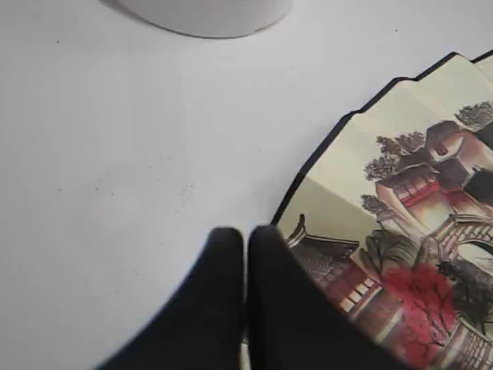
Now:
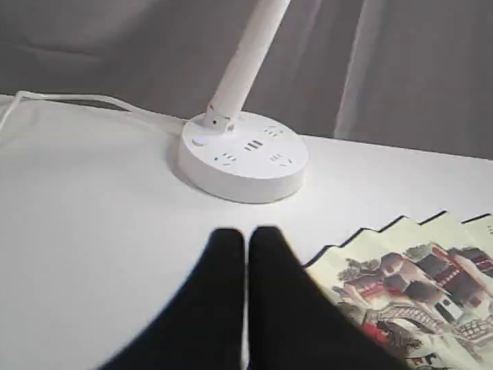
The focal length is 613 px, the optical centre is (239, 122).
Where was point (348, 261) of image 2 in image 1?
[380, 143]
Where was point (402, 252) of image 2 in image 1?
[455, 115]
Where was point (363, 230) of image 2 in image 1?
[397, 81]
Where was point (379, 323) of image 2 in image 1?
[443, 264]
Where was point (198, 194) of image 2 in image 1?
[128, 23]
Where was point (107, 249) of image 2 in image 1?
out of view
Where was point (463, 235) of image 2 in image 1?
out of view
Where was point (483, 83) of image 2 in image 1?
out of view
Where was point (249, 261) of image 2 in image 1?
on the gripper
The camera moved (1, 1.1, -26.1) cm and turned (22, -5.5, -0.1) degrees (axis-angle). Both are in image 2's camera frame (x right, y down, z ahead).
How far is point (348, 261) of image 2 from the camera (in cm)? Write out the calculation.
Match in image 1: (380, 143)
Lens distortion: small
With the camera's turn undone = (380, 143) rotated by (-22, 5.5, 0.1) degrees = (461, 399)
Shift in y = 399 − 261 = 138 px
Pixels from centre = 399 − 122 = 277 px
Depth = (focal length × move down − pixels from centre × move ahead) / shift = (613 × 1.1 − 277 × (-26.1)) / 138 = (674.3 − (-7229.7)) / 138 = 7904 / 138 = 57.3 cm
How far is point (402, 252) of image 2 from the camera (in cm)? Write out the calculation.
Match in image 1: (455, 115)
Lens distortion: small
With the camera's turn undone = (455, 115) rotated by (-22, 5.5, 0.1) degrees = (544, 367)
Shift in x = 544 − 402 = 142 px
Pixels from centre = 544 − 239 = 305 px
Depth = (focal length × move right − pixels from centre × move ahead) / shift = (613 × 1 − 305 × (-26.1)) / 142 = (613 − (-7960.5)) / 142 = 8573.5 / 142 = 60.4 cm
